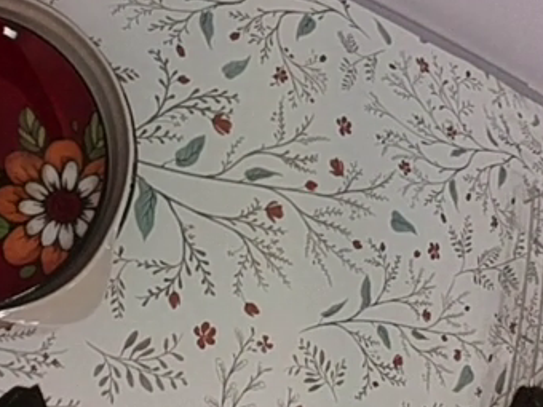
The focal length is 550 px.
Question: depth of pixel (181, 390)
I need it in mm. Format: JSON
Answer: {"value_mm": 331}

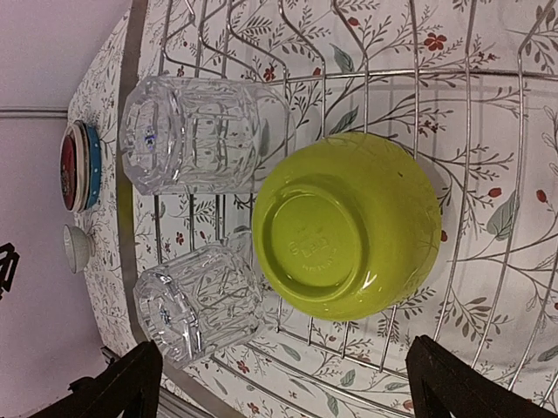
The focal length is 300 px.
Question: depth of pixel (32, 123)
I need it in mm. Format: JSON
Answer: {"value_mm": 650}

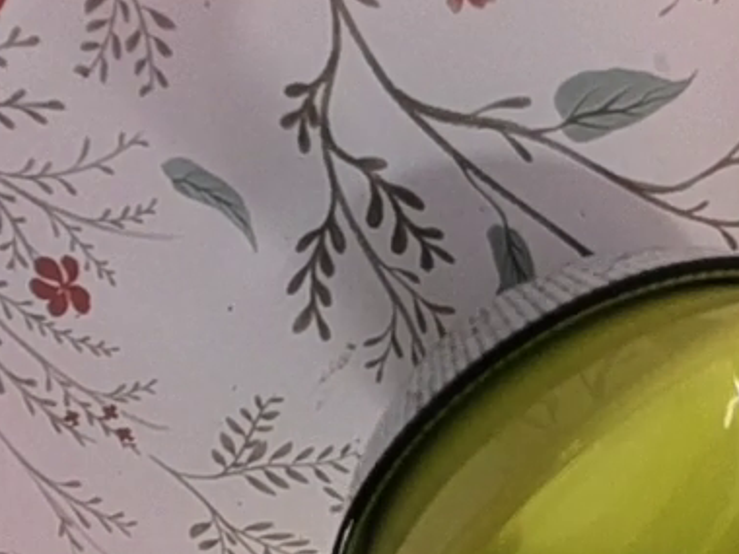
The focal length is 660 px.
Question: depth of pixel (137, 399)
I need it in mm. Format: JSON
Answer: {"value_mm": 142}

